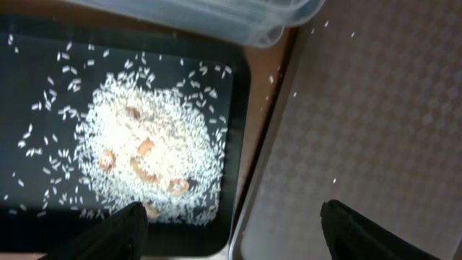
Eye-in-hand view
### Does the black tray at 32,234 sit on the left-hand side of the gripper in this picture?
yes

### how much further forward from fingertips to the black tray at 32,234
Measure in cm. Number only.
8.0

